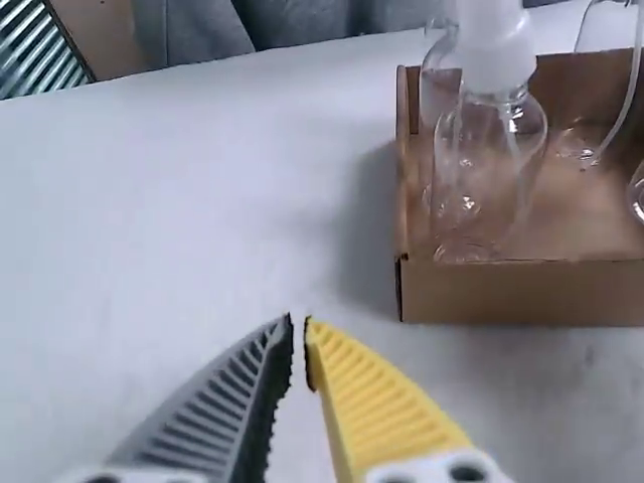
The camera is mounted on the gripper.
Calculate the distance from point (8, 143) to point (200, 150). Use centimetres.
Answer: approx. 16.2 centimetres
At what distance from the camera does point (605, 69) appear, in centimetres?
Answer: approx. 25.4 centimetres
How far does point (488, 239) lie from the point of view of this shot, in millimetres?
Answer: approx. 227 millimetres
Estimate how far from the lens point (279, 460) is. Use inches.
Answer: approx. 7.0 inches
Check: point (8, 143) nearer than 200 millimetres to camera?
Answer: no
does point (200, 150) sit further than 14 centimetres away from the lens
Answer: yes
